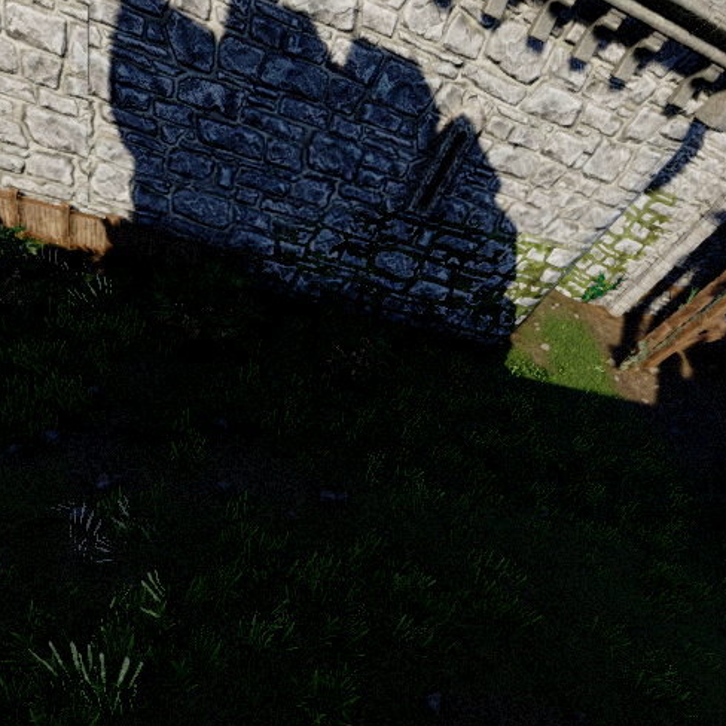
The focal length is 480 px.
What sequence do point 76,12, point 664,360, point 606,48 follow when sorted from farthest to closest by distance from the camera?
point 664,360 > point 606,48 > point 76,12

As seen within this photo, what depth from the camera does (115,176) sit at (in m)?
9.85

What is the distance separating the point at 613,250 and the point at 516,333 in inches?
220

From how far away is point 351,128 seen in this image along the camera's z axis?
389 inches

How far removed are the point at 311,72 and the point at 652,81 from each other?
674cm

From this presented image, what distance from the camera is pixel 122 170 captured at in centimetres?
978

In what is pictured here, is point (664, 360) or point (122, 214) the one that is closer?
point (122, 214)

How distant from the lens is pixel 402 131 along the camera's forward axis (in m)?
10.1

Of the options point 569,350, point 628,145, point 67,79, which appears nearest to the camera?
point 67,79

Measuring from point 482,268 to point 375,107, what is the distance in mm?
5181

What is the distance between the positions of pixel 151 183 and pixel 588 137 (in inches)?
373

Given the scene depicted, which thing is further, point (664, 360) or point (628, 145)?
point (664, 360)

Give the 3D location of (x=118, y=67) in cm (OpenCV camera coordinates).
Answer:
(-449, -539, 844)

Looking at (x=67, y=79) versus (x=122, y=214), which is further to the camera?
(x=122, y=214)

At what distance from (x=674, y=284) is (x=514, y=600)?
16745 millimetres

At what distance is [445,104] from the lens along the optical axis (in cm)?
984

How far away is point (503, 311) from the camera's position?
14.4 m

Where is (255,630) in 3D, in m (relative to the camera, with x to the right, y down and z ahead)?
(-1.44, 3.53, 6.10)

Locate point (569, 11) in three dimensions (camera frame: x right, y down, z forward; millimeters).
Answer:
(3597, -6238, 8995)

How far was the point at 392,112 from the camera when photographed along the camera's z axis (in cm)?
978

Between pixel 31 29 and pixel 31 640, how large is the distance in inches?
375

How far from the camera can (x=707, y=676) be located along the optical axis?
8.37 meters

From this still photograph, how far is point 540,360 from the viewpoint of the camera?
1605 cm
